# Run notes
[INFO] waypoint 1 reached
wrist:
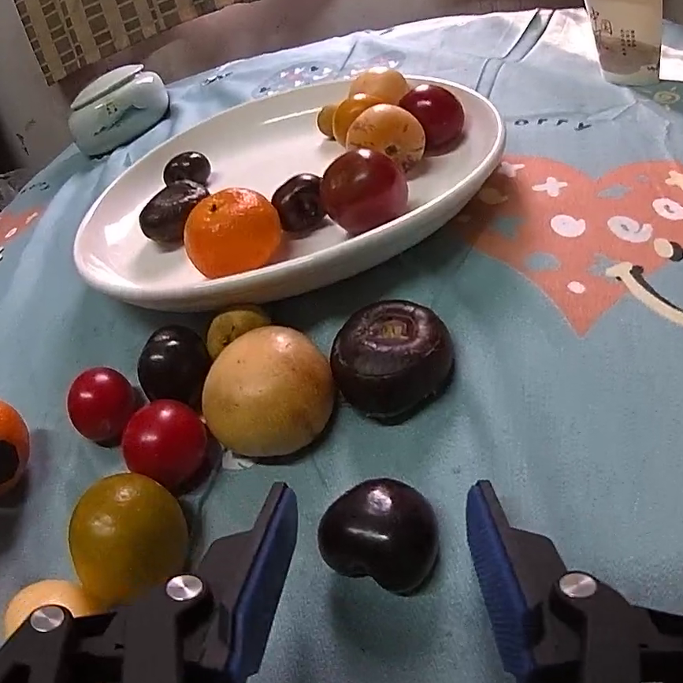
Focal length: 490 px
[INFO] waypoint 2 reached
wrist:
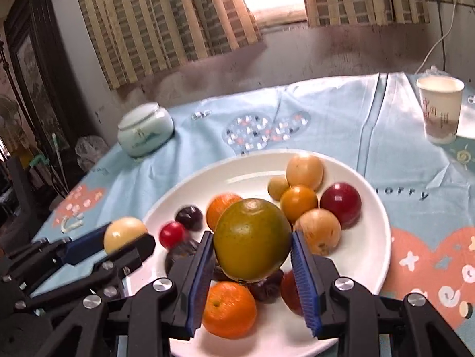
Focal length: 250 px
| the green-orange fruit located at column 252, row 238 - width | 36 mm. |
